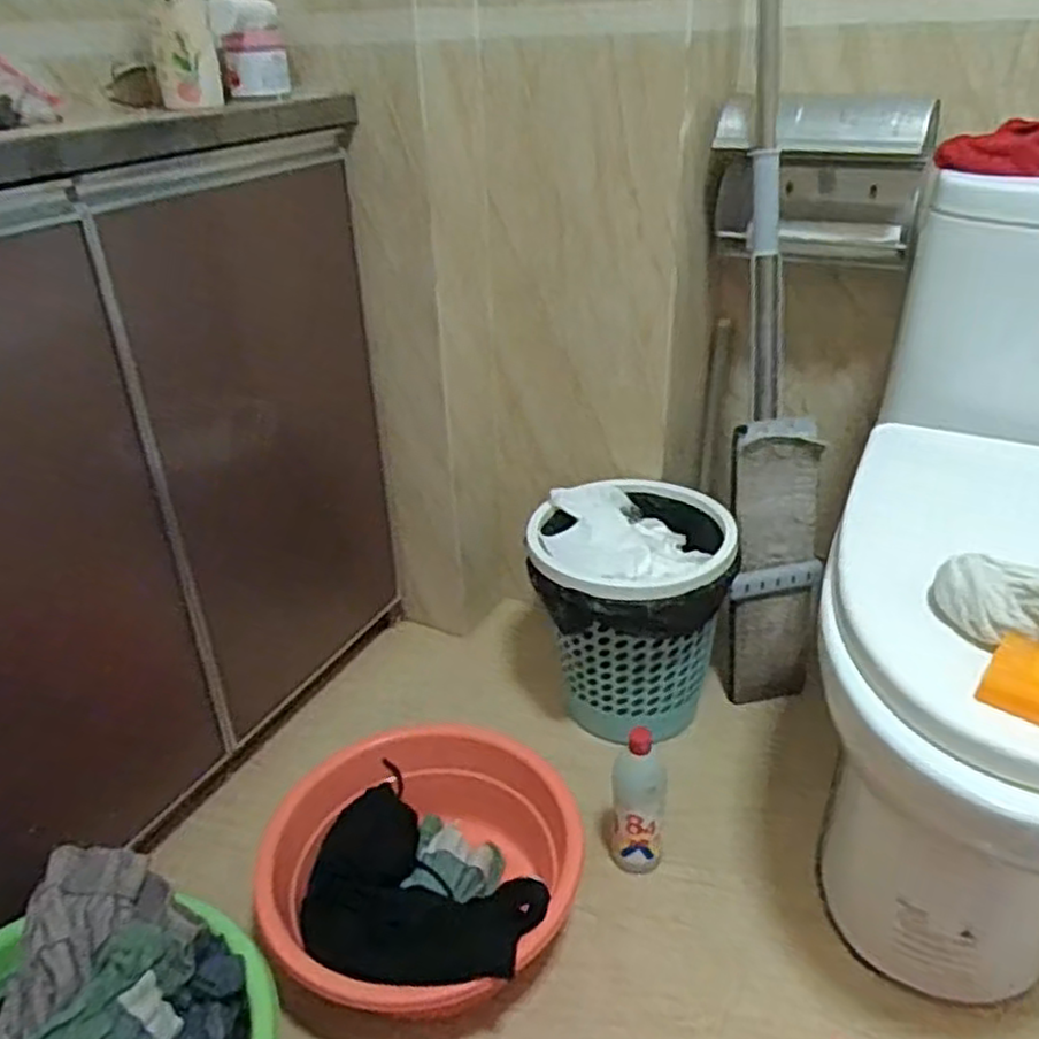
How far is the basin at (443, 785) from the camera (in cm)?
97.7
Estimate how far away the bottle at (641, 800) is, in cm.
98.7
